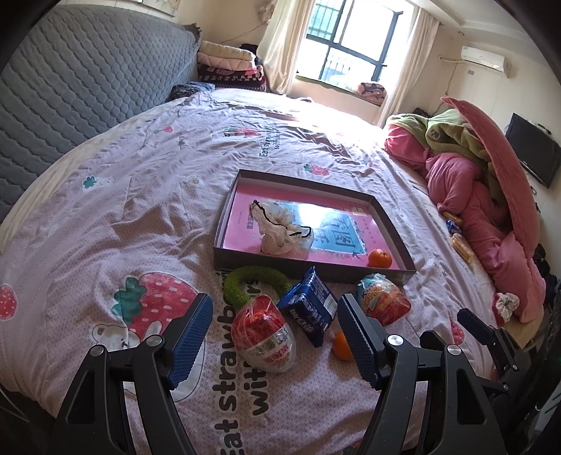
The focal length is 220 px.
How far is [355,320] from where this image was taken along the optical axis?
9.1cm

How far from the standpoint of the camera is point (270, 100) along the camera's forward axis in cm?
123.7

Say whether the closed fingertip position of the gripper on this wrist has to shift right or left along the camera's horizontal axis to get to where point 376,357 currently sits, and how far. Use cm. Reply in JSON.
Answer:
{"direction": "right", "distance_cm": 3.8}

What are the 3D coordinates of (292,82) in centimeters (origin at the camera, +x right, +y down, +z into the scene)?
(18.8, -193.6, 213.1)

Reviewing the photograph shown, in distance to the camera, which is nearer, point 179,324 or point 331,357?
point 179,324

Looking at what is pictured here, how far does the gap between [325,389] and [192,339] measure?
0.171m

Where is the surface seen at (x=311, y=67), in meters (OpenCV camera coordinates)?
(0.524, -2.660, 2.526)

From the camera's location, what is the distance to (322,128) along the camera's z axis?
0.840 meters

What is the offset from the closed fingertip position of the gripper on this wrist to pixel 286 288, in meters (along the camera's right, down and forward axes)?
(0.011, 0.021, 0.111)

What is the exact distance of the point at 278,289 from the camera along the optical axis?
0.826 ft

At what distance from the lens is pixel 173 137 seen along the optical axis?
506 mm

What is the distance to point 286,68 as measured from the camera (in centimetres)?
196.6

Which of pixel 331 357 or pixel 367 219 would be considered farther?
pixel 367 219

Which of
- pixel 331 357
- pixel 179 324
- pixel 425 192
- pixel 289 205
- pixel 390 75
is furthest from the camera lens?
pixel 390 75

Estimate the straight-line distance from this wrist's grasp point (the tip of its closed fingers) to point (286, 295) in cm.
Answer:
9.3

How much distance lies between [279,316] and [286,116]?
2.906 feet

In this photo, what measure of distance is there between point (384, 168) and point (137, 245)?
2.520 feet

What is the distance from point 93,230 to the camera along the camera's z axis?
238 millimetres

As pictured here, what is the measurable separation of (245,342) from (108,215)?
29.1 centimetres

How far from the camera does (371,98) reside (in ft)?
7.639

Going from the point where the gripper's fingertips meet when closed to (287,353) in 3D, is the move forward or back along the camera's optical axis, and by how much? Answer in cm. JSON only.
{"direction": "forward", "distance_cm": 4.6}

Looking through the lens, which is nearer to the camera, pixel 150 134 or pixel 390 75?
pixel 150 134

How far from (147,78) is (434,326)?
1342 mm

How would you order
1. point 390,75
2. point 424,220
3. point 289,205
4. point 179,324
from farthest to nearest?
point 390,75
point 424,220
point 289,205
point 179,324

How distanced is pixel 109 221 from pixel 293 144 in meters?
0.562

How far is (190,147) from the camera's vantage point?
1.562 feet

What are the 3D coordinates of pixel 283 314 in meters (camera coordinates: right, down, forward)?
(0.007, 0.084, 0.236)
